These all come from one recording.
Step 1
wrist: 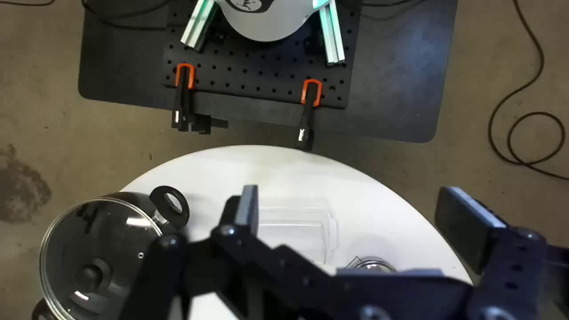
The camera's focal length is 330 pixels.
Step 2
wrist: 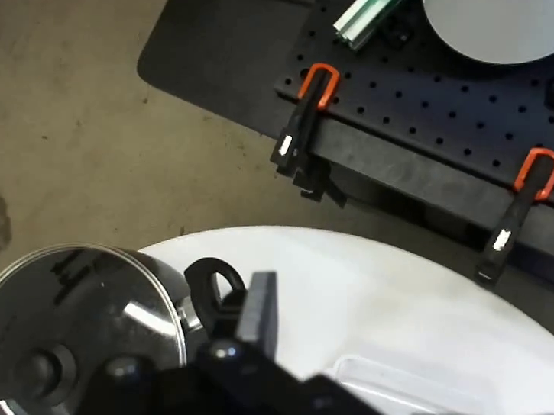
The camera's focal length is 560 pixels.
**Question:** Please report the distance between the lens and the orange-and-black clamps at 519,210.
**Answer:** 16.7 inches

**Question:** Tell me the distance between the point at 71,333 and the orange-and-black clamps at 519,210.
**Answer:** 17.4 inches

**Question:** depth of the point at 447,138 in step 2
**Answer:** 18.9 inches

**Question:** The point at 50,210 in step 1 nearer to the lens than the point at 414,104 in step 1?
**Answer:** No

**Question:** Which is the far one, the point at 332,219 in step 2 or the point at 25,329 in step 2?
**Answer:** The point at 332,219 in step 2

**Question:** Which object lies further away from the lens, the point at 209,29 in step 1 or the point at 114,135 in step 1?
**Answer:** The point at 114,135 in step 1

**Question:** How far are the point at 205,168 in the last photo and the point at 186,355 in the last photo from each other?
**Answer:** 48.5 inches

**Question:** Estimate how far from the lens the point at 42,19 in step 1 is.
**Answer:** 66.8 inches

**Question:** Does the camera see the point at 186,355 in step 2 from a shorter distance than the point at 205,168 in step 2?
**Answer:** Yes

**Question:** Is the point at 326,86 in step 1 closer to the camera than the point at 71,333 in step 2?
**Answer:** Yes

